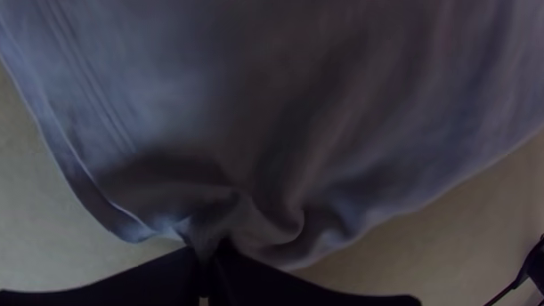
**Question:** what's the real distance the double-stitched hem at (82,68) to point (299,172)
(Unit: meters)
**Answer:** 0.076 m

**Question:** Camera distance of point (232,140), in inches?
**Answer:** 3.8 in

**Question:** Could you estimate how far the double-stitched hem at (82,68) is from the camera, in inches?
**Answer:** 2.9 in

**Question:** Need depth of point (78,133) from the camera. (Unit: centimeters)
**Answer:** 8.2 cm

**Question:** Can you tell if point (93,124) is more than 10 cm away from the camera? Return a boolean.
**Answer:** False

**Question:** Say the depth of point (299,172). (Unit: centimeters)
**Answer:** 10.4 cm

